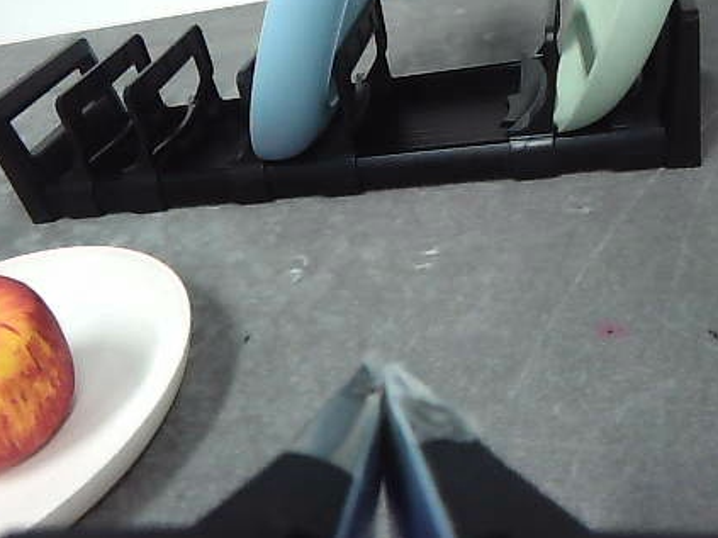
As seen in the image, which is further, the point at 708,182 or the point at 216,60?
the point at 216,60

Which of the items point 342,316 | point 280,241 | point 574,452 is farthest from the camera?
point 280,241

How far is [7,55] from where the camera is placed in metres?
0.860

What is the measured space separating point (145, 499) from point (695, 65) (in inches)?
11.99

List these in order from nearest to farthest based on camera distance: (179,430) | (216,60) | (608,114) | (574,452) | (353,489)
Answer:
1. (353,489)
2. (574,452)
3. (179,430)
4. (608,114)
5. (216,60)

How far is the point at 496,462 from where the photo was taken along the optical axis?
9.6 centimetres

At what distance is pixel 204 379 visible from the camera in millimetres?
341

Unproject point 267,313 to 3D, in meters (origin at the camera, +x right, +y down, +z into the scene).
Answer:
(-0.044, 0.021, 0.367)

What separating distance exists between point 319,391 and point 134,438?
2.87 inches

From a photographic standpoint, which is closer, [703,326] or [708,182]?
[703,326]

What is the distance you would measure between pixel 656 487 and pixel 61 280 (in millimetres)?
297

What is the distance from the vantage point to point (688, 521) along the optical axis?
0.232 m

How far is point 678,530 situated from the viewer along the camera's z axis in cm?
23.1

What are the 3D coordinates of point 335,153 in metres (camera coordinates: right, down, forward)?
(-0.013, -0.066, 0.431)

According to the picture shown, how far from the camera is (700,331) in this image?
28.9cm

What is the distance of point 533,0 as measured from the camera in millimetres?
613

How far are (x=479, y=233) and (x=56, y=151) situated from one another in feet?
0.947

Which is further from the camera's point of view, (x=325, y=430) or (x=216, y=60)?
(x=216, y=60)

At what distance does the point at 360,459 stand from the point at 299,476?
0.034ft

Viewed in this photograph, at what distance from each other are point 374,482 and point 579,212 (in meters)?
0.279

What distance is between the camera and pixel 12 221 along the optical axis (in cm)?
51.6

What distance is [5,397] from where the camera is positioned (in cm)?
29.0

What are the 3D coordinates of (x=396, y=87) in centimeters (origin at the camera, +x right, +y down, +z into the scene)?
(2.5, -12.1, 50.4)
